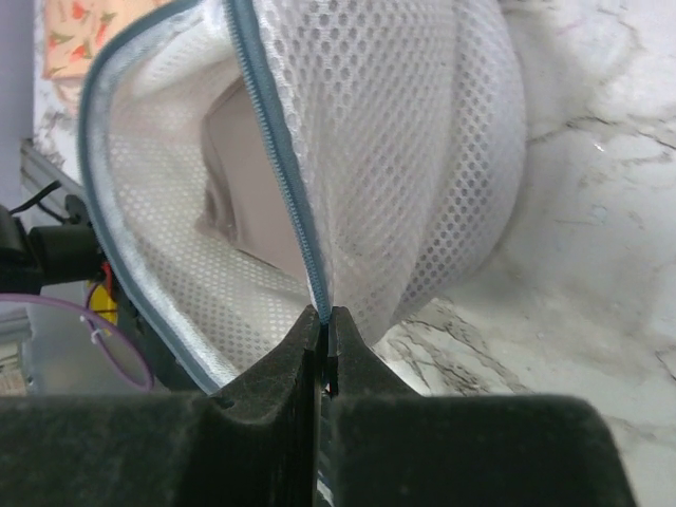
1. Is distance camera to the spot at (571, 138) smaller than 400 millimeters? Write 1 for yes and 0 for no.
1
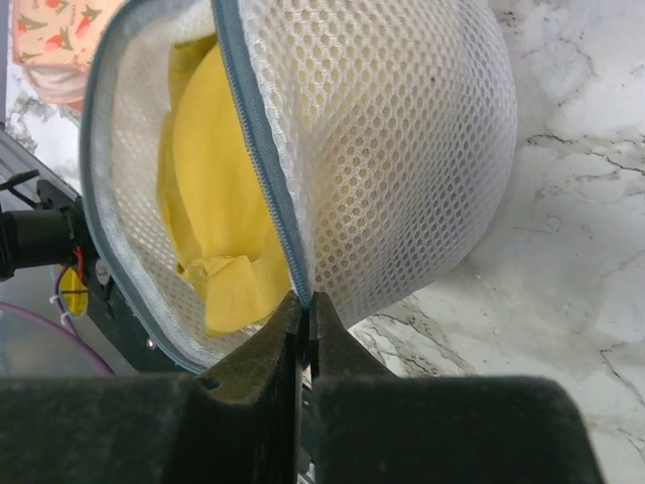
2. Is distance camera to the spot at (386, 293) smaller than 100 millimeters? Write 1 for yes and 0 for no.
0
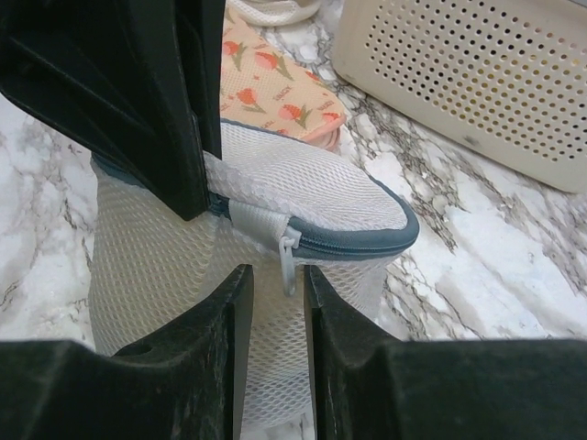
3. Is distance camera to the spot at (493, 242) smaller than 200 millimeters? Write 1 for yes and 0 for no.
0
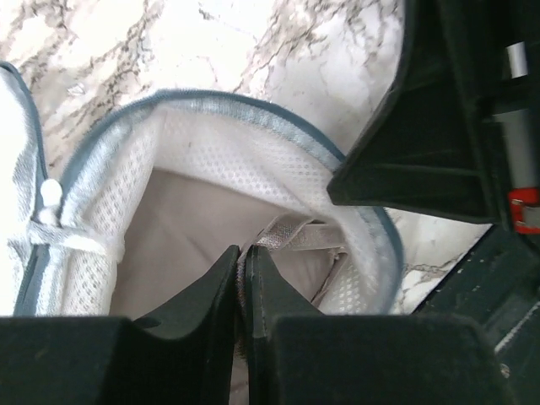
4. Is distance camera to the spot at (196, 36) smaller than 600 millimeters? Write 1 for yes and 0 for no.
1
